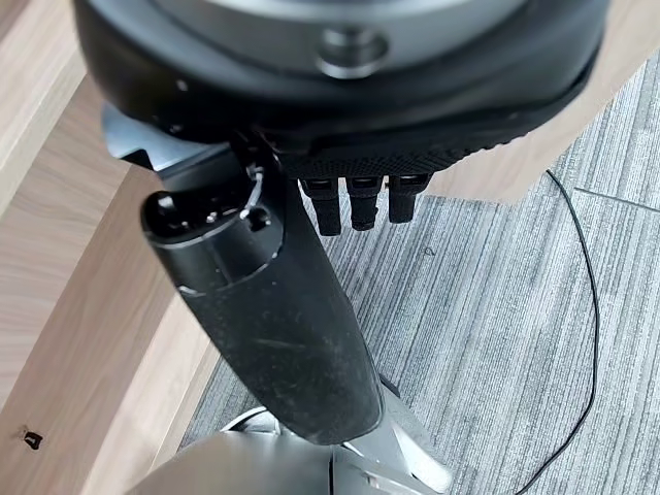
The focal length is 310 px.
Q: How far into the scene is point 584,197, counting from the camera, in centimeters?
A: 58
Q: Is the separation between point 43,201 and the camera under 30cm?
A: nope
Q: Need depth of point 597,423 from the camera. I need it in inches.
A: 19
